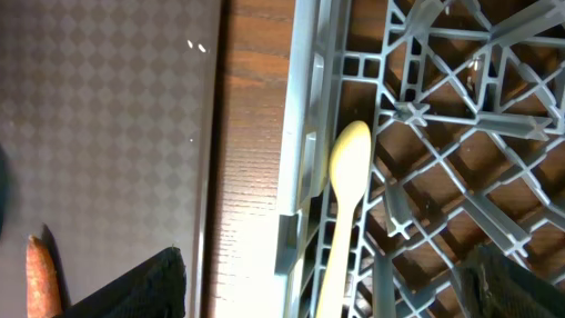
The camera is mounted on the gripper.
Question: Which has fewer pixel columns between it and the image's right edge: the carrot at (42, 286) or the pale yellow spoon at (351, 151)?
Answer: the pale yellow spoon

Question: If this photo were rotated 90 degrees counterclockwise, would the pale yellow spoon at (351, 151) end up below or above the carrot at (42, 286)?
Answer: above

Question: If you cropped rows off the bottom of the photo one at a time, which of the carrot at (42, 286) or the pale yellow spoon at (351, 151) would disappear first?
Answer: the carrot

